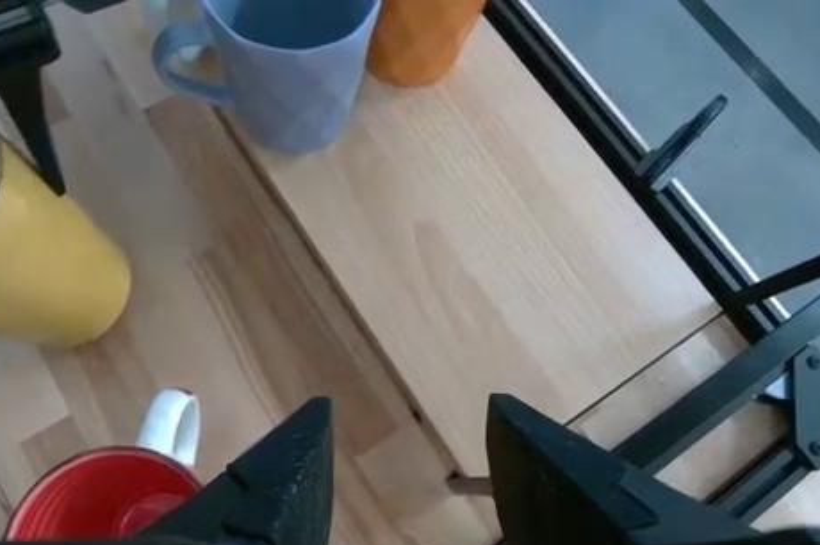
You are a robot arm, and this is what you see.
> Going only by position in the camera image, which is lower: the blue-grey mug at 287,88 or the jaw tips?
the jaw tips
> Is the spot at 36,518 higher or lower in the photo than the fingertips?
lower
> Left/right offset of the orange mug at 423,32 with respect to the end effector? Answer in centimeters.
right by 2.6
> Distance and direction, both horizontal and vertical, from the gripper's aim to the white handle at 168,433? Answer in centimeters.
left by 9.7, then down by 8.3
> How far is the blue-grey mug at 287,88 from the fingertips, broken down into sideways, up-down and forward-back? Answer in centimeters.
left by 4.7, then up by 6.4, then forward by 21.8
